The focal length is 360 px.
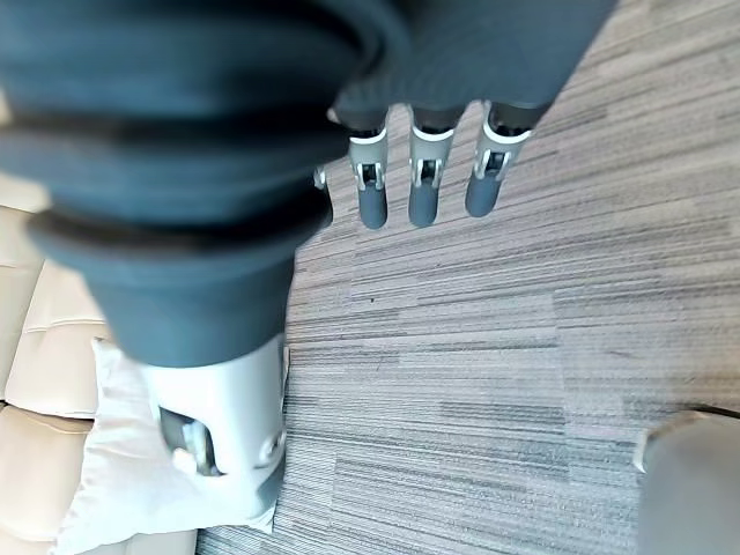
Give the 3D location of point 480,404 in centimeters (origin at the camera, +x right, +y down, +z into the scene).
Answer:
(23.4, 19.6, 67.6)

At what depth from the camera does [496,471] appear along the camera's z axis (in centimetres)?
63.5

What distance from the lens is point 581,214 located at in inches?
25.81

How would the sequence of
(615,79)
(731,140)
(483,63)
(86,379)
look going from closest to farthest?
(483,63) → (731,140) → (615,79) → (86,379)

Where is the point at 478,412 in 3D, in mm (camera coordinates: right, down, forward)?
(229, 211, 675)

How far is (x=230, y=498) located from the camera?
0.113 metres

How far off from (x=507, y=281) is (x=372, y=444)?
43.2 cm

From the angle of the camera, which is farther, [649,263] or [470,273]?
[470,273]

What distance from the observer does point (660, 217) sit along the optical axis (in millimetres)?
589

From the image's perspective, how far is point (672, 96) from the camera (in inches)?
24.32

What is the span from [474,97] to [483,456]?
0.700m

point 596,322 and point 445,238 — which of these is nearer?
point 596,322

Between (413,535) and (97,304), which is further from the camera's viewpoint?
(413,535)

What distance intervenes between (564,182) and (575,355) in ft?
1.051

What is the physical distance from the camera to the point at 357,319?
0.877 metres

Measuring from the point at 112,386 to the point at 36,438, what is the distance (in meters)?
0.268

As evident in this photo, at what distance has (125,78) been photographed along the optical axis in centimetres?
4.0

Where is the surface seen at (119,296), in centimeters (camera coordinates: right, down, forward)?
(-3.7, 0.0, 5.8)

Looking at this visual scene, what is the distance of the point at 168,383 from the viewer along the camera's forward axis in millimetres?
70

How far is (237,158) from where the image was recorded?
46 mm

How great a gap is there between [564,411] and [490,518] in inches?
8.66

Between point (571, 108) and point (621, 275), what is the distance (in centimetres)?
34.9

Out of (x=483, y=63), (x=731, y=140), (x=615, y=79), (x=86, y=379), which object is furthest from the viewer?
(x=86, y=379)
